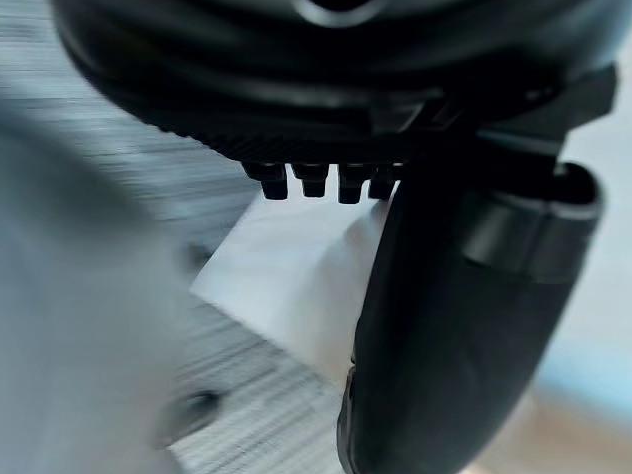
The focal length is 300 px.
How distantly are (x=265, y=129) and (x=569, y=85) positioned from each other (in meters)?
0.047

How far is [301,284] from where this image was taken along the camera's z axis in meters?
0.193

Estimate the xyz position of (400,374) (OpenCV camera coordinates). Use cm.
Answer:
(1.7, 2.8, 6.0)

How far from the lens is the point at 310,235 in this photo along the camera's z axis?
0.199 meters

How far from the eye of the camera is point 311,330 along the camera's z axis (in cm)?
18.3

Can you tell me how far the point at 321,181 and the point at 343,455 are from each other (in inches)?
4.01

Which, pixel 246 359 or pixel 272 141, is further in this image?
pixel 246 359

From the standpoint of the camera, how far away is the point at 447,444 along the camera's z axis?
0.062 meters

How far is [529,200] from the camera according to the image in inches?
1.66

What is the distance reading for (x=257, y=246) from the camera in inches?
7.94

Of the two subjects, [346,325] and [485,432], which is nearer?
[485,432]

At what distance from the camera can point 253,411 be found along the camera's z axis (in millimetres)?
693

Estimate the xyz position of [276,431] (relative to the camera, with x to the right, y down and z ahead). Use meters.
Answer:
(-0.097, 0.479, 0.718)

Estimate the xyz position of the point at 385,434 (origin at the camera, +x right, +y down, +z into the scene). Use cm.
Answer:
(1.6, 4.6, 6.7)

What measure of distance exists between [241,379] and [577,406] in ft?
2.106

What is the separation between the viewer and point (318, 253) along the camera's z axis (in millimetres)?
197

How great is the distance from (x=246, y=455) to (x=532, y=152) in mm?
842

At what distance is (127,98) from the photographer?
53 millimetres

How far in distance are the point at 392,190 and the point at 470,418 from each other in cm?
9.2

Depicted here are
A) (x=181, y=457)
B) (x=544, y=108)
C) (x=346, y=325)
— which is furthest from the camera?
(x=181, y=457)

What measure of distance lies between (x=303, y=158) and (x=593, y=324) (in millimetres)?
264

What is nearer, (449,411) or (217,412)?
(449,411)

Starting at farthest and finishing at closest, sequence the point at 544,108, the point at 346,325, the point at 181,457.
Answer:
1. the point at 181,457
2. the point at 346,325
3. the point at 544,108
